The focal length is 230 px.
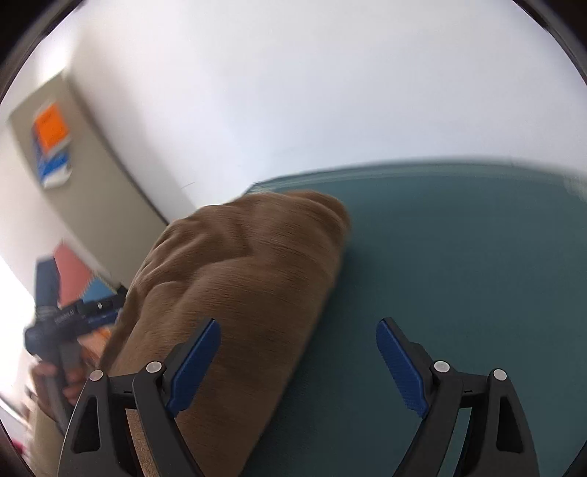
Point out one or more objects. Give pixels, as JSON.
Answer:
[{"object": "garment", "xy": [239, 286]}, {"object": "bare mat", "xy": [459, 275]}]

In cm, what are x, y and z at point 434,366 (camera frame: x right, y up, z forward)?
(5.4, -4.6, 6.7)

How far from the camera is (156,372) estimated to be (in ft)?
0.210

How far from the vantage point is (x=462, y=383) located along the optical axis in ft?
0.178

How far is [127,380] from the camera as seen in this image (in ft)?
0.192

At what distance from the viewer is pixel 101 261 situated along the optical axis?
75.9 centimetres

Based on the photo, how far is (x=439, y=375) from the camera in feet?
0.201

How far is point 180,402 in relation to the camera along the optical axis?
0.060 metres

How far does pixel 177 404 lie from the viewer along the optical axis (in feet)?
0.190

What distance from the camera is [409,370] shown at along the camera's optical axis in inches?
2.77
